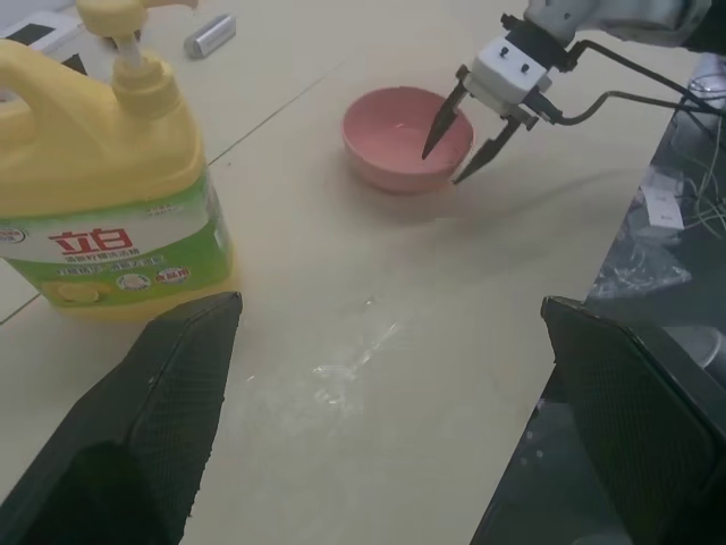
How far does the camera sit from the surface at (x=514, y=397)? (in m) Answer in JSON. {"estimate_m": 0.337}
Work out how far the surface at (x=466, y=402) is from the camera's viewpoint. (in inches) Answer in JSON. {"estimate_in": 13.1}
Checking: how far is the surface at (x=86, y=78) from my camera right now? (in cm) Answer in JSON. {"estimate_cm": 22.0}
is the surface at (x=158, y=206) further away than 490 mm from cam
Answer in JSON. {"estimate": false}
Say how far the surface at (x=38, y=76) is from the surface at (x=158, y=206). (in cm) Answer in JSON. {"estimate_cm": 7.9}
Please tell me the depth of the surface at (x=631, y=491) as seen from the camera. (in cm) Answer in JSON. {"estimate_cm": 6.8}
